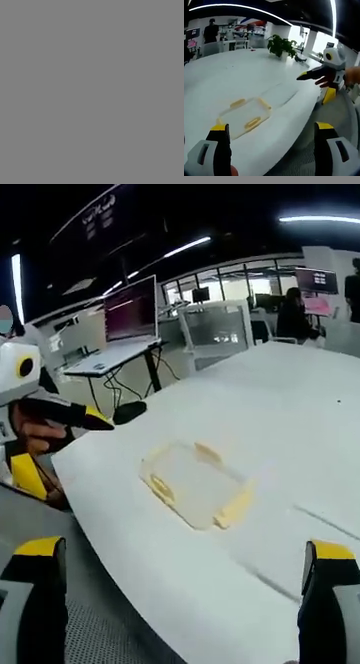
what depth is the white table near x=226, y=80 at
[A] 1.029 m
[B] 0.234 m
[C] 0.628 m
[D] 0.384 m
[D] 0.384 m
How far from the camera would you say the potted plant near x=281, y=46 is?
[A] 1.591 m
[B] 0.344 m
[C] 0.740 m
[C] 0.740 m
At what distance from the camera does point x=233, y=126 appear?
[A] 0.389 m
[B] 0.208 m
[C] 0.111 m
[B] 0.208 m
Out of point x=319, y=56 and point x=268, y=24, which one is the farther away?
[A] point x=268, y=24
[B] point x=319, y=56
[A] point x=268, y=24
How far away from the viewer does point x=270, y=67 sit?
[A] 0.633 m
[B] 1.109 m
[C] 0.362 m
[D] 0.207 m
[A] 0.633 m
